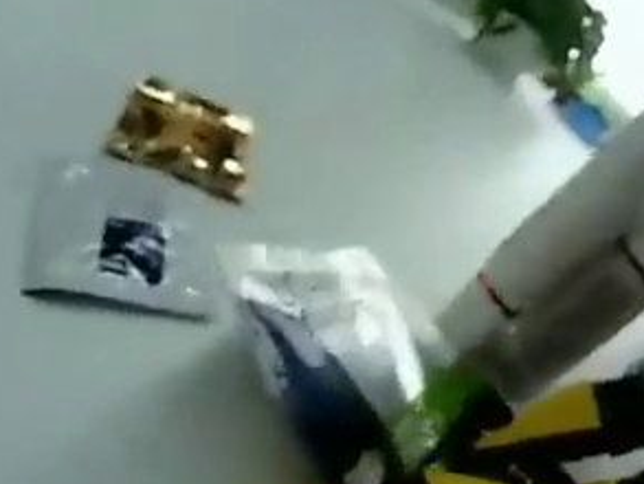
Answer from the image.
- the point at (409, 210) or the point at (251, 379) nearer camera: The point at (251, 379)
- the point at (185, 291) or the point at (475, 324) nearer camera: The point at (185, 291)
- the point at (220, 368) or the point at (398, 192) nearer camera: The point at (220, 368)
